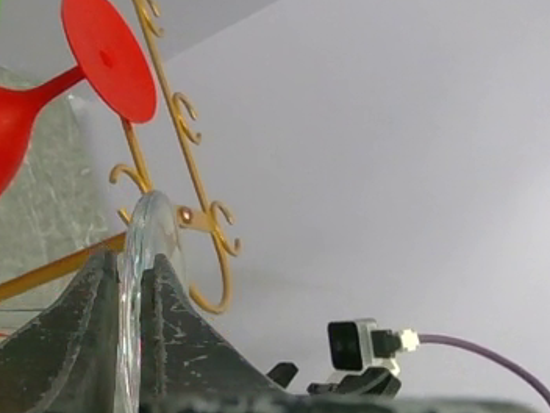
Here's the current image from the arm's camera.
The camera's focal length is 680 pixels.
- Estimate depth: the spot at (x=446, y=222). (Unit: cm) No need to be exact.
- Roughly 86 centimetres
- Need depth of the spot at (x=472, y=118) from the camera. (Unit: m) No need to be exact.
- Roughly 0.86 metres
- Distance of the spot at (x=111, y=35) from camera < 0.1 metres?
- No
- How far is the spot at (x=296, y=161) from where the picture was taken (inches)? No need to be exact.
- Roughly 36 inches
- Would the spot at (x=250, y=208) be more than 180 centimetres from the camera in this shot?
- No
